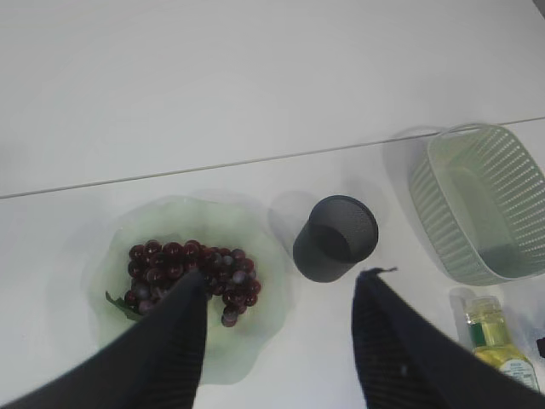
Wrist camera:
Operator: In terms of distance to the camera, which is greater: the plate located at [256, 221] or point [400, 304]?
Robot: It's the plate located at [256, 221].
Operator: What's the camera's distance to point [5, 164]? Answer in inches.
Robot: 22 in or so.
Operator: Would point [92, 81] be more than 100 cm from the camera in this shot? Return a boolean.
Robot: False
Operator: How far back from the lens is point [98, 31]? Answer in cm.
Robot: 68 cm, roughly.
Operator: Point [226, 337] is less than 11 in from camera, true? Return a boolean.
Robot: False
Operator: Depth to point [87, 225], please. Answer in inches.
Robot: Around 21 in.
